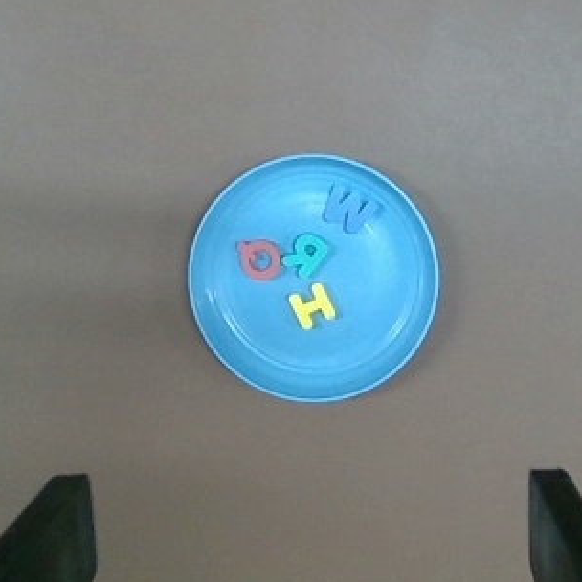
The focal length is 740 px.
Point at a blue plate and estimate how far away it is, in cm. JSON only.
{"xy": [313, 265], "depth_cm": 59.9}
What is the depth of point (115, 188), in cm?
60.7
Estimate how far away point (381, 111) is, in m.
0.596
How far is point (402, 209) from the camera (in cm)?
58.6
